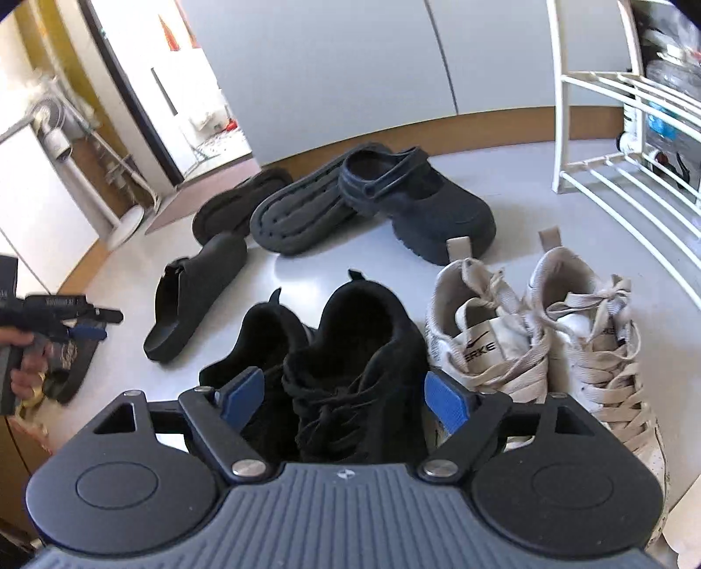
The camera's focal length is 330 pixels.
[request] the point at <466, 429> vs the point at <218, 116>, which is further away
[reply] The point at <218, 116>
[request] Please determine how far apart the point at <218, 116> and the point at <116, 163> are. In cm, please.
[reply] 156.2 cm
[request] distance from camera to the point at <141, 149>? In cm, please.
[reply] 118.4 cm
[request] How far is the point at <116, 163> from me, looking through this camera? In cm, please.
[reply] 115.0 cm
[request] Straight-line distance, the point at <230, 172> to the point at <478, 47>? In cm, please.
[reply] 101.5 cm
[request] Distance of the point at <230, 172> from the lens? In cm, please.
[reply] 117.2 cm
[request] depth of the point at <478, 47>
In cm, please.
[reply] 47.2 cm
